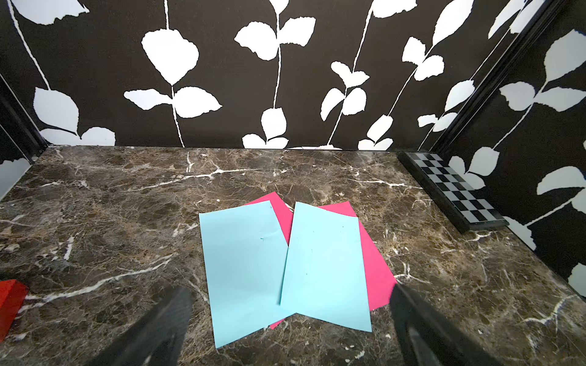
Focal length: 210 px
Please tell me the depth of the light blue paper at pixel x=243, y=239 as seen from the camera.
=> ~38.7 cm
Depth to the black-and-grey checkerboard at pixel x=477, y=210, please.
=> ~54.1 cm
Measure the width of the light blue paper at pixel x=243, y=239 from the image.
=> ~12.8 cm
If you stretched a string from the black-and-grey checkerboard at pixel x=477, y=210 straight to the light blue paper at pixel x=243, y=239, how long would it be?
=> ~60.5 cm
